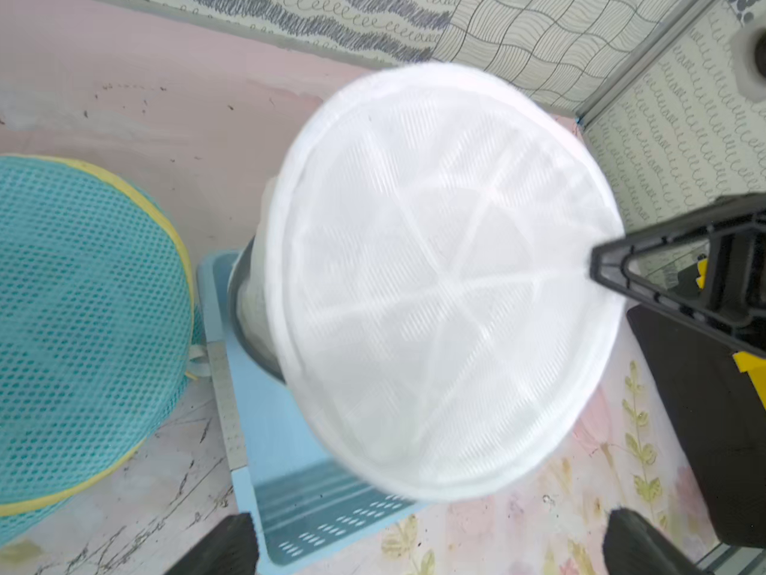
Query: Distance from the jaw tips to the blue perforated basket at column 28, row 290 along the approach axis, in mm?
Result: 134 mm
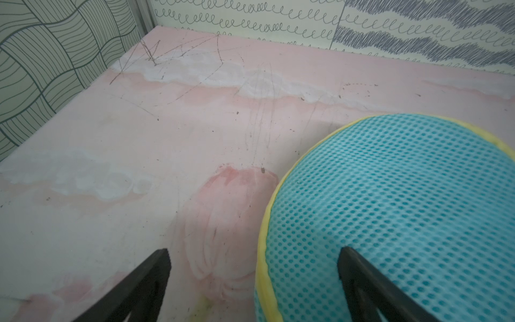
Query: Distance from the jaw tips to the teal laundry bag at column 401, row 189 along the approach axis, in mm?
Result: 23 mm
